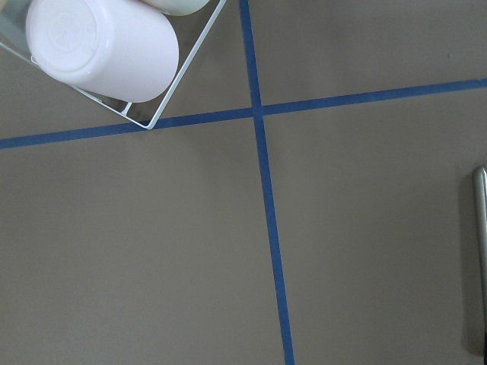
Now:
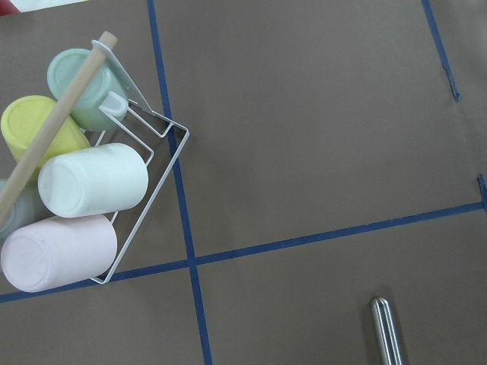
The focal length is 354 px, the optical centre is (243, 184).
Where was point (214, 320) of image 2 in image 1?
[281, 182]
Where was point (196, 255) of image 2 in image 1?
[263, 104]
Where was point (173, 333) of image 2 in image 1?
[230, 194]
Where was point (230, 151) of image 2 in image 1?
out of view
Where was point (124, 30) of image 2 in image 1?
out of view
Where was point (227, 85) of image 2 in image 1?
out of view
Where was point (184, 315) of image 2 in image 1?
[245, 174]
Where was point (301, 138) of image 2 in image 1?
out of view
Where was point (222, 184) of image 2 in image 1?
[300, 13]
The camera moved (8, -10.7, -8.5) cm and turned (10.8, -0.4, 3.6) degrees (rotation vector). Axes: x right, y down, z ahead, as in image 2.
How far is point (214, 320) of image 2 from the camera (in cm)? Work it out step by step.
In image 1: (281, 182)
Lens distortion: small
Corrected for the turn = (281, 182) rotated by (-10.8, 0.4, -3.6) degrees = (286, 247)
Disparity in y = 247 - 320 = -73 px
Pixels from centre = 247 - 184 = 63 px
Depth = (focal length * move down - pixels from centre * move ahead) / disparity = (354 * (-10.7) - 63 * (-8.5)) / (-73) = (-3787.8 - (-535.5)) / (-73) = -3252.3 / (-73) = 44.6 cm
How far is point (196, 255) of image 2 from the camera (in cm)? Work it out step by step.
In image 1: (263, 104)
Lens distortion: small
Corrected for the turn = (263, 104) rotated by (-10.8, 0.4, -3.6) degrees = (262, 171)
Disparity in y = 171 - 255 = -84 px
Pixels from centre = 171 - 184 = -13 px
Depth = (focal length * move down - pixels from centre * move ahead) / disparity = (354 * (-10.7) - (-13) * (-8.5)) / (-84) = (-3787.8 - 110.5) / (-84) = -3898.3 / (-84) = 46.4 cm
